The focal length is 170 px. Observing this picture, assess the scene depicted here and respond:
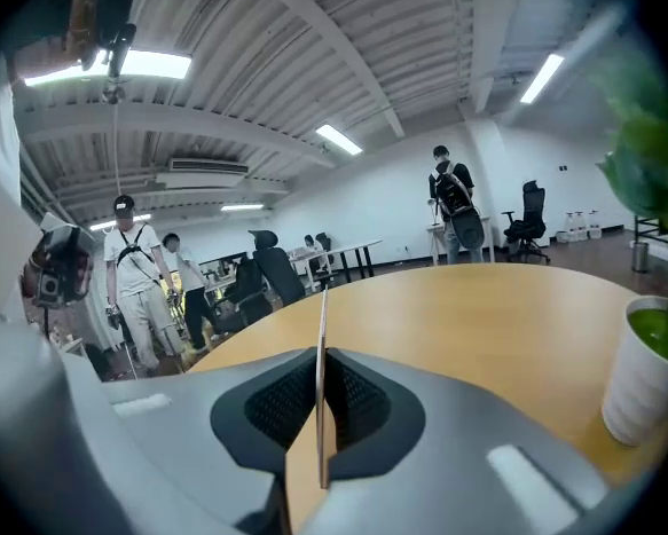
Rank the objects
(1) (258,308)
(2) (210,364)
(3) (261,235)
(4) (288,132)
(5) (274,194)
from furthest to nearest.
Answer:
(5) (274,194) → (4) (288,132) → (1) (258,308) → (3) (261,235) → (2) (210,364)

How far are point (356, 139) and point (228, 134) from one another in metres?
2.789

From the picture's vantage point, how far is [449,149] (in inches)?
105.42

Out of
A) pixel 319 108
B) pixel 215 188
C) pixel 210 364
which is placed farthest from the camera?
pixel 215 188

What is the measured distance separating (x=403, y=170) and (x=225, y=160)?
3.672m

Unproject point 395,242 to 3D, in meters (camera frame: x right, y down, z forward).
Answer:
(1.426, -0.580, 3.840)

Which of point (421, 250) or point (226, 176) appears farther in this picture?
point (421, 250)

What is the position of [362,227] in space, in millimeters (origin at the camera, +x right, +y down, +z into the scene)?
(710, -992, 4178)

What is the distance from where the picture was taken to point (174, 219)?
132.96 inches

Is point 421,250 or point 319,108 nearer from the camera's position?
point 319,108

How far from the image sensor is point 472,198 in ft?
8.985

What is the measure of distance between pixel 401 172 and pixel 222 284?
4255 millimetres

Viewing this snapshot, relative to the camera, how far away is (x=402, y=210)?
3555 mm

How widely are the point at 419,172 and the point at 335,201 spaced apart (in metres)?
2.158

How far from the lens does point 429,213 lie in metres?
3.280

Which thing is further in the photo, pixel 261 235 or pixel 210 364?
pixel 261 235

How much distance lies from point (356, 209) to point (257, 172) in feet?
8.649

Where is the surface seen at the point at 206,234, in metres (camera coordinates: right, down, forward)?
(-3.842, -1.010, 4.449)

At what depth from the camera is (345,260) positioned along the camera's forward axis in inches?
117.86

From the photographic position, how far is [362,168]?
373.6 cm

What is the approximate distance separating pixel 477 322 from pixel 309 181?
5.068 metres

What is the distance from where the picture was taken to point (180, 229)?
151.43 inches

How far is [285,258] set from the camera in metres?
1.613
